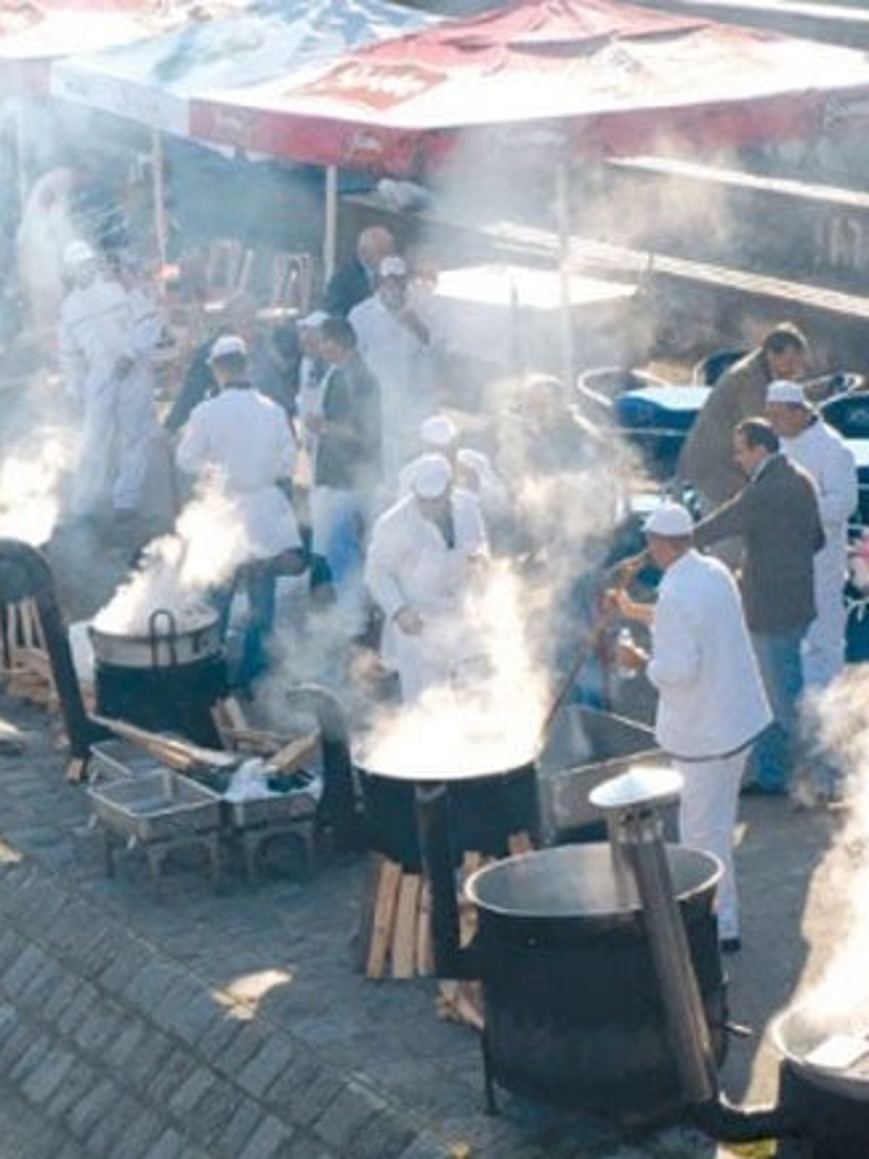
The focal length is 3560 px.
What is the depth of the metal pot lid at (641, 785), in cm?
1134.4
